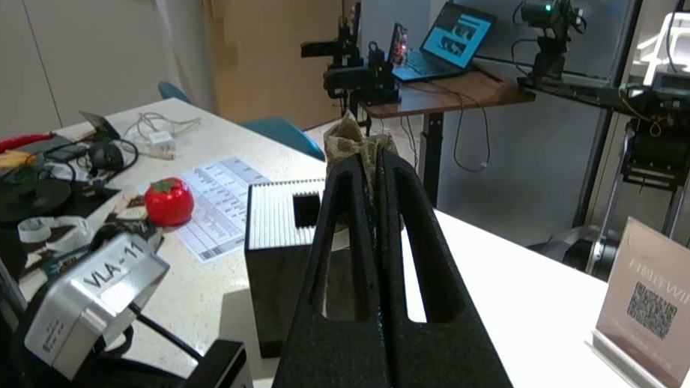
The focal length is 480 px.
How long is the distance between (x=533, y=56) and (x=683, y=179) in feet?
1.792

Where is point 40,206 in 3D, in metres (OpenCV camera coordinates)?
(-0.533, 0.022, 0.812)

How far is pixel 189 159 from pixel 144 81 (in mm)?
1442

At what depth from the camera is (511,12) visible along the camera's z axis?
5.463ft

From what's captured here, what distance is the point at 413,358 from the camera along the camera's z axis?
0.247ft

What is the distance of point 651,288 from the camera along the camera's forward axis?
486mm

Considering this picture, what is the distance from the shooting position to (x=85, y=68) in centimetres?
200.1

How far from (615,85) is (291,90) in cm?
186.9

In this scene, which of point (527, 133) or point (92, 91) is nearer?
point (527, 133)

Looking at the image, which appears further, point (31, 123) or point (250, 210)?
point (31, 123)

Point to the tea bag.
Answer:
(355, 135)

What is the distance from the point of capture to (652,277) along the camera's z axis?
0.483m

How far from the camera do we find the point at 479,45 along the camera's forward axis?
152.8 cm

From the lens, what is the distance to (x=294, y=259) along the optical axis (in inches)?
18.95

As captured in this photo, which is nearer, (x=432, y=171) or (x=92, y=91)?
(x=432, y=171)

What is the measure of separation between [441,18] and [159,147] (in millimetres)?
1194

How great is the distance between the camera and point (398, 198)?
11.7 centimetres

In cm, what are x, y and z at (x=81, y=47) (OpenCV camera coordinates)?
(-111.8, -61.9, 196.7)
